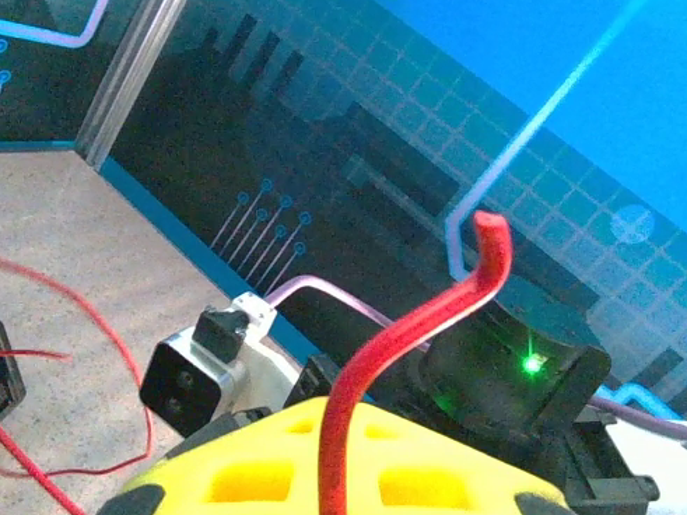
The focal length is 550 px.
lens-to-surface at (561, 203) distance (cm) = 63
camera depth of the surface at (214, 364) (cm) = 25
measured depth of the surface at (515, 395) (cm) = 23
